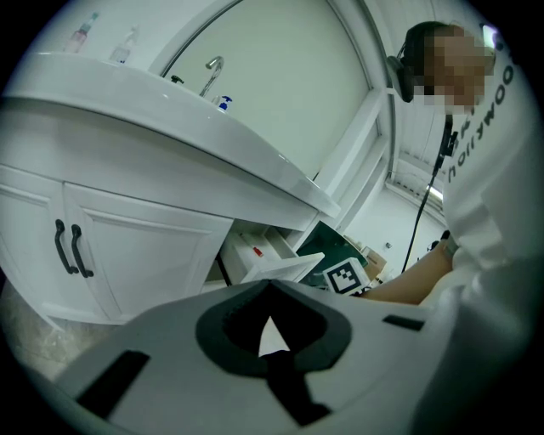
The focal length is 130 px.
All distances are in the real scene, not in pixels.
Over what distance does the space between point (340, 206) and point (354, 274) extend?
86.10 inches

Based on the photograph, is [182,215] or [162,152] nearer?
[162,152]

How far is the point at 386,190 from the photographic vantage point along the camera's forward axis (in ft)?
10.018

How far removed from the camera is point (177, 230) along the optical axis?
0.627 feet

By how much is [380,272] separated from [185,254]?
2.992m

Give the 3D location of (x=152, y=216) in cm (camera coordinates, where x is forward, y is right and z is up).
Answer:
(15.3, -17.7, 0.3)

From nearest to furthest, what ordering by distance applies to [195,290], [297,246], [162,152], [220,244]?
[162,152] < [220,244] < [195,290] < [297,246]

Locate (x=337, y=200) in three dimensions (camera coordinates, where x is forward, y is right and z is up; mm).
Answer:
(2069, 1161, 313)

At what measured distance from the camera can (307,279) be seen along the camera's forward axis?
1.096 meters

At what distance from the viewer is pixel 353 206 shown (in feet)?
8.499

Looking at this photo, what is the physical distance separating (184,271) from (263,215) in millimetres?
226

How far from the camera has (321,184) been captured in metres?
1.360

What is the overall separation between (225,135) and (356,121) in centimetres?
180.0

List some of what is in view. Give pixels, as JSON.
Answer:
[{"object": "faucet", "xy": [209, 83]}, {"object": "drawer", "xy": [272, 264]}]

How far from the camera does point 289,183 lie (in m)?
0.221

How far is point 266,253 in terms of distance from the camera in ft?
1.477

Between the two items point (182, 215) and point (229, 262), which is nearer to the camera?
point (182, 215)

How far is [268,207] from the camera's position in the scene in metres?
0.282
